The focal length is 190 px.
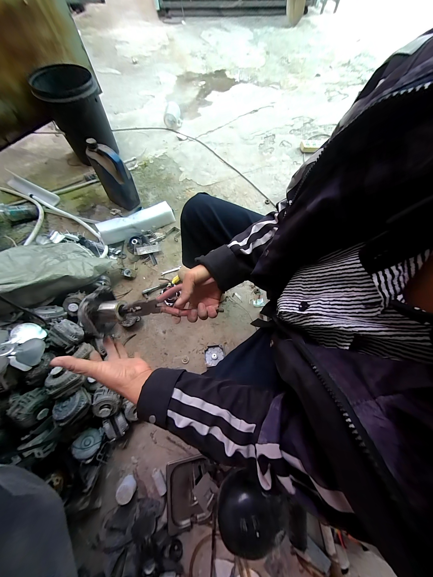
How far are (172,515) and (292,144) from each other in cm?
188.8

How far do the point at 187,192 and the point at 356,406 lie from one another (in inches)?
47.47

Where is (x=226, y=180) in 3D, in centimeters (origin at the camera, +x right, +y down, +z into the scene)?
(5.8, -65.6, 113.4)

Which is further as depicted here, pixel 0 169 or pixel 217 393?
pixel 0 169

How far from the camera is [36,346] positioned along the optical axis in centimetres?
54.6

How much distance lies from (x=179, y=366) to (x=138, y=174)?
1.117m

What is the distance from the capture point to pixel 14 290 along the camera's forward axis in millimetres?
547

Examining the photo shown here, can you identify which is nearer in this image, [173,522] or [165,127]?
[173,522]

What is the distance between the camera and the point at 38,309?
0.624 metres

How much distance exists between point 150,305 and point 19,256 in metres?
0.696

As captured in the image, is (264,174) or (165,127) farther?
(165,127)

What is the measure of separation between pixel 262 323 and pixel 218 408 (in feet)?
0.879

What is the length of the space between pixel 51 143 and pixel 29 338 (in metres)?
1.398

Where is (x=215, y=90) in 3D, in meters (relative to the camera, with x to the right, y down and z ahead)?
(-0.010, -1.625, 1.530)

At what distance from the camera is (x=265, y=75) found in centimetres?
163.6

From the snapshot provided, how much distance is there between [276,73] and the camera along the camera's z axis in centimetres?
164.8

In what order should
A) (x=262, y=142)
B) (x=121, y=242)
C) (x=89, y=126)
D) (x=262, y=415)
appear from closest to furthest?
(x=262, y=415) < (x=121, y=242) < (x=89, y=126) < (x=262, y=142)

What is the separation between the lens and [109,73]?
1.514 metres

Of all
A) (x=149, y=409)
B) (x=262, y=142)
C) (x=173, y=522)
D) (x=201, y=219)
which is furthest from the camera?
(x=262, y=142)

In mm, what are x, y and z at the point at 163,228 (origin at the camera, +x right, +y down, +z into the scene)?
(-289, -327, 1012)

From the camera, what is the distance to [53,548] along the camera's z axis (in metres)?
0.279

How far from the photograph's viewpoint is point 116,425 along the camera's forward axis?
1.980 feet

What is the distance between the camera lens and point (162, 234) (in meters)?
0.970
